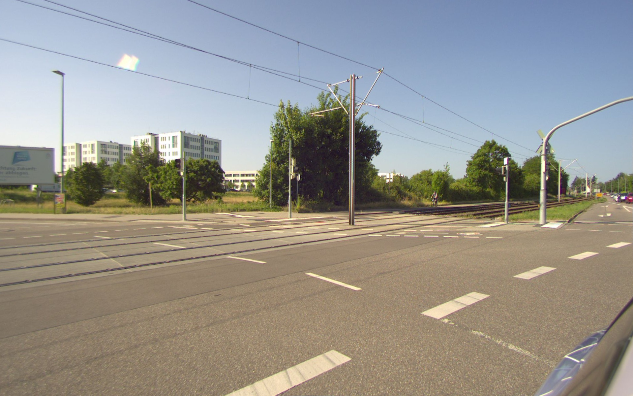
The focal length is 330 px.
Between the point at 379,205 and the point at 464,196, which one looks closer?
the point at 379,205

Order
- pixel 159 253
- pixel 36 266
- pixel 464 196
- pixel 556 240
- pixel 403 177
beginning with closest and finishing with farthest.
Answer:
pixel 36 266
pixel 159 253
pixel 556 240
pixel 403 177
pixel 464 196

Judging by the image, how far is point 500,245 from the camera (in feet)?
30.9

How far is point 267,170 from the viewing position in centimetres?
2650

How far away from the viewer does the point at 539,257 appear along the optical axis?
7542mm

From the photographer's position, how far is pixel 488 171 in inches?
2249

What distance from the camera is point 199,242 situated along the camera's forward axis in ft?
34.8

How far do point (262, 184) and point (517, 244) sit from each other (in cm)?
2055

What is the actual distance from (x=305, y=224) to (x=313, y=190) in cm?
1262

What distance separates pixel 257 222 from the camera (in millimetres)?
16530

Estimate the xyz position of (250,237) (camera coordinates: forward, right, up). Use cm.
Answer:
(1161, -220, -148)

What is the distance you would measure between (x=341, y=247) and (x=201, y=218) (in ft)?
36.2

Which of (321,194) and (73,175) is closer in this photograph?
(321,194)

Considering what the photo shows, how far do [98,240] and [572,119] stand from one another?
69.4ft

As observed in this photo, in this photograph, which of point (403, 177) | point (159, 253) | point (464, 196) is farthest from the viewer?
point (464, 196)

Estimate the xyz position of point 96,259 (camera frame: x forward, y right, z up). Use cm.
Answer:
(779, -514, -150)

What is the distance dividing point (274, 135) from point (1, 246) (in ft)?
65.8

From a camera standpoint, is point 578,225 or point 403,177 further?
point 403,177

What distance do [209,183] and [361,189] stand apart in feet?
67.6

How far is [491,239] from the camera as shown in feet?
34.6

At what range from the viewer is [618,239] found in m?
10.5

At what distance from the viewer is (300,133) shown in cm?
2822

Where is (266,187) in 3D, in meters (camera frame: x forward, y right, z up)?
(27.34, -3.84, 0.50)
